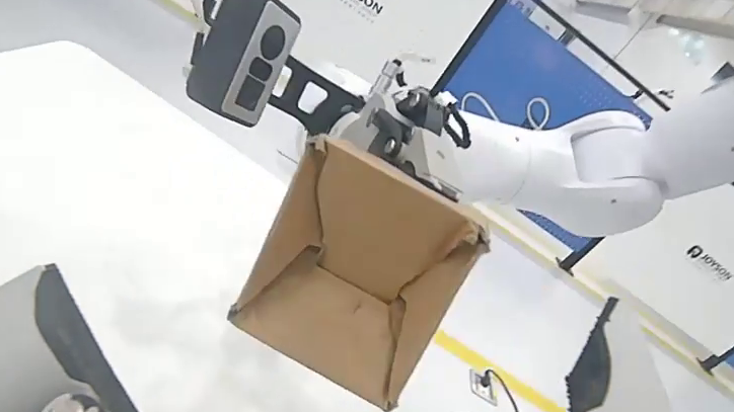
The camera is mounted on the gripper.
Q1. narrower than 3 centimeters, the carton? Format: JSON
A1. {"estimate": false}

